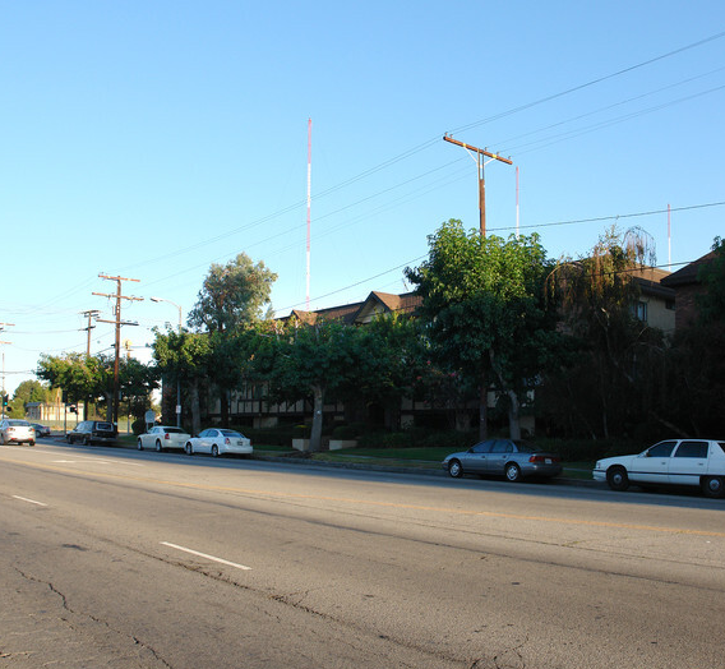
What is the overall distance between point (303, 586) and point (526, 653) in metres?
2.90

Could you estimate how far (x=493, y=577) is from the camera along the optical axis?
320 inches

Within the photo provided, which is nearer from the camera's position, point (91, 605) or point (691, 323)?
point (91, 605)

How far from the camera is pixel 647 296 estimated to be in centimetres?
3656

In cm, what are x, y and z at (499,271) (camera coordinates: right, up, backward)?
(494, 227, -2676)

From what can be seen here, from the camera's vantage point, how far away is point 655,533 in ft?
36.9

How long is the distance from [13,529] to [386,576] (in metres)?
6.85

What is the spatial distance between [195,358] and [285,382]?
45.4ft

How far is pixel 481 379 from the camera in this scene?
91.3 ft

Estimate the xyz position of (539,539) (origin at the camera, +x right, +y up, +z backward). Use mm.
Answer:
(2528, -2929, -10646)

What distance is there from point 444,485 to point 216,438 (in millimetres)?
19459

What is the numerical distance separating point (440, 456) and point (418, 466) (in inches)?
144

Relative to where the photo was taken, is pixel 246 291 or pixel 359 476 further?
pixel 246 291

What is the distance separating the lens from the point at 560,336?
88.6ft

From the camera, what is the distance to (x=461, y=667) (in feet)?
17.4

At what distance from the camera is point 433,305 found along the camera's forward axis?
26.9 m

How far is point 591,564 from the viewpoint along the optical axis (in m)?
8.74

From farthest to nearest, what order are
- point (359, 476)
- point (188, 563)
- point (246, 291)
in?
point (246, 291), point (359, 476), point (188, 563)

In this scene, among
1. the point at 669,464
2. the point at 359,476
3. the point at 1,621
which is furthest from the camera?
the point at 359,476

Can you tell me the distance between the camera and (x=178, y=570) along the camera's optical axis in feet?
28.6

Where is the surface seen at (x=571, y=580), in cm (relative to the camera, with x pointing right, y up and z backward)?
(223, -262, -795)

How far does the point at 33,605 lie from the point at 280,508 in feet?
23.6

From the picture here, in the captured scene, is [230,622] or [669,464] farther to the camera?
[669,464]
